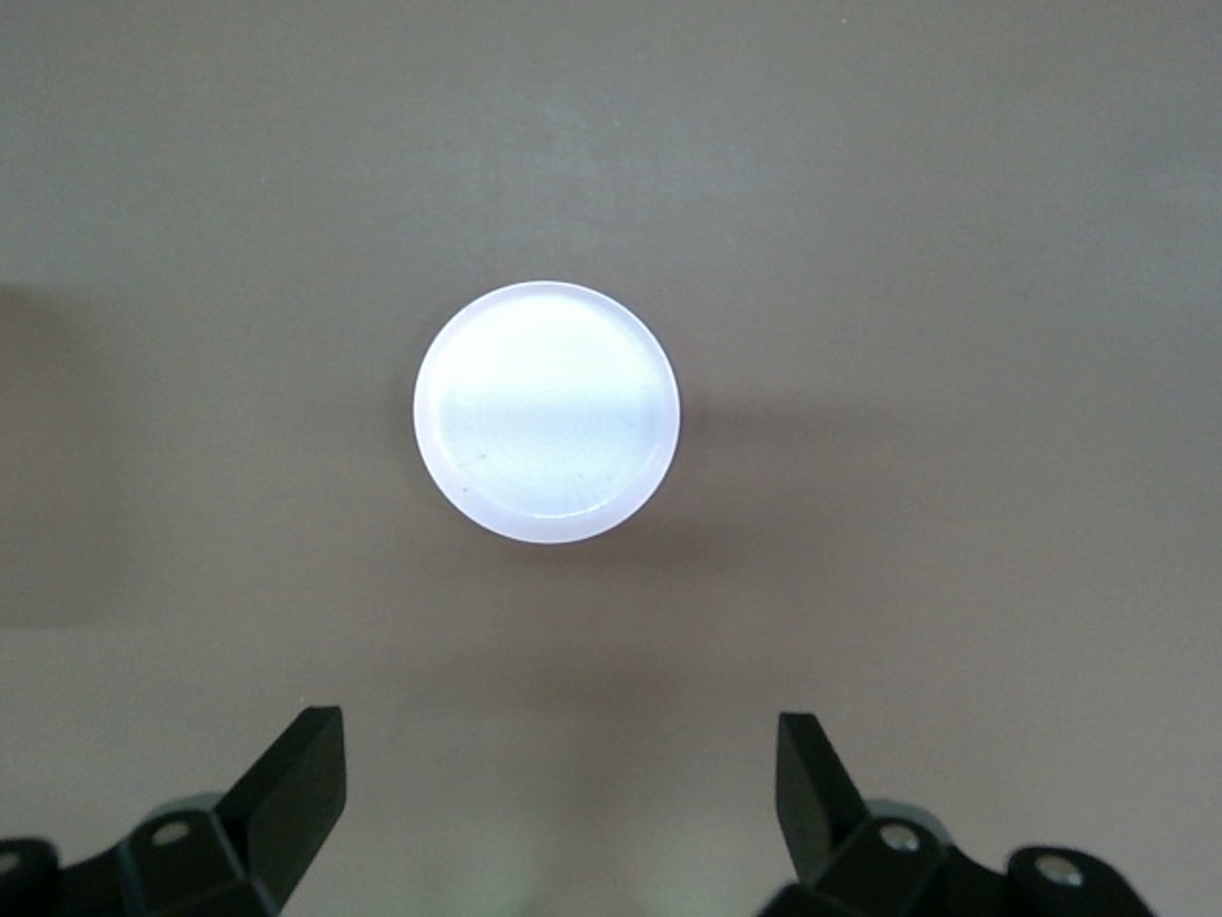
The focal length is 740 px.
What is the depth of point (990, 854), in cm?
62.2
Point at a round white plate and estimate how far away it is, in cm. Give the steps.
Location: (545, 386)
Opposite edges: (415, 411), (678, 411)
Size in the image = 678 - 415 = 263 px
Physical size ~ 18.5 cm
Depth = focal length * physical size / size in the image = 740 * 18.5 / 263 = 52.1 cm
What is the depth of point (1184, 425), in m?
0.538
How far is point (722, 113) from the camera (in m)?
0.486
